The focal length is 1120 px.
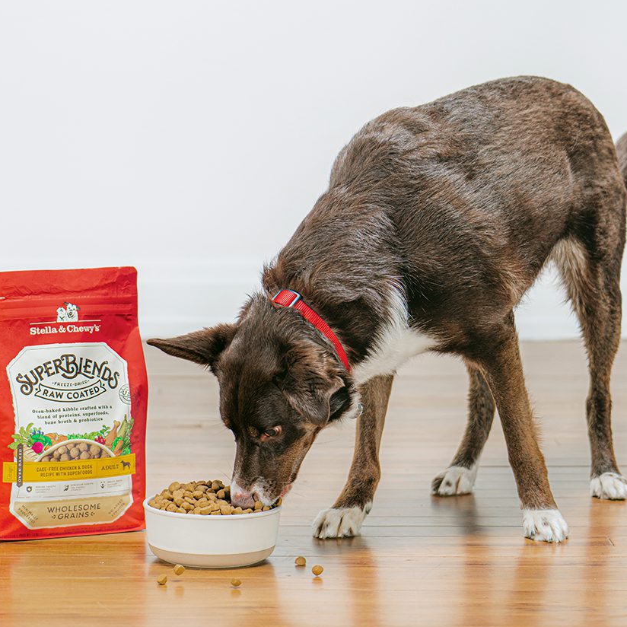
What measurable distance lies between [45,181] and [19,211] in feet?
0.68

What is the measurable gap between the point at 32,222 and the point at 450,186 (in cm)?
370

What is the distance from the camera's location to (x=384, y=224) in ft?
8.30

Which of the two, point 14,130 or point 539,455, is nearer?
point 539,455

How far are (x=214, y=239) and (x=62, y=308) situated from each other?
334 cm

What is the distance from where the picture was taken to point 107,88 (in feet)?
19.1

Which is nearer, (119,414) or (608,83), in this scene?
(119,414)

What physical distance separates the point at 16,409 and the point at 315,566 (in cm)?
77

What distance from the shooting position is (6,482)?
2549 mm

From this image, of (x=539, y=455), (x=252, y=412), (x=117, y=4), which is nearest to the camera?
(x=252, y=412)

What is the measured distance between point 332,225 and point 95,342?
623mm

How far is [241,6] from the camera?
5775mm

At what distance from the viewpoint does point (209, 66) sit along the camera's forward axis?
19.1ft

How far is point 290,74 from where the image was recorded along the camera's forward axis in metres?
5.84

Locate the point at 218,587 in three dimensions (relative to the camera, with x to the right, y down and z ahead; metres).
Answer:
(-0.20, 0.56, 2.31)

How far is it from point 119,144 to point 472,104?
3.33m

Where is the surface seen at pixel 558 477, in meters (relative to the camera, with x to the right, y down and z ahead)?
(0.71, 0.48, 3.26)

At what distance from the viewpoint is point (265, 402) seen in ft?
7.57

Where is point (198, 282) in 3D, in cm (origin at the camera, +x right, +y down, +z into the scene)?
(-60, -16, 586)

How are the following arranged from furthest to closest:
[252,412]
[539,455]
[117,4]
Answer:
[117,4] > [539,455] > [252,412]

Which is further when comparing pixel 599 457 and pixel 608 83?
pixel 608 83

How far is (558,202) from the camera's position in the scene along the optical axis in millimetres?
2906

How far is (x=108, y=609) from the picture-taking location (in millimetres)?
2160
